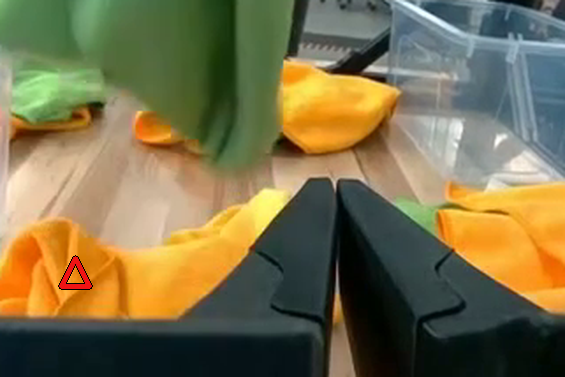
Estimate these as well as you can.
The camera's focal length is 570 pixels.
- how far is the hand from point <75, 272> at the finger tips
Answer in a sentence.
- Distance is 24.2 centimetres.
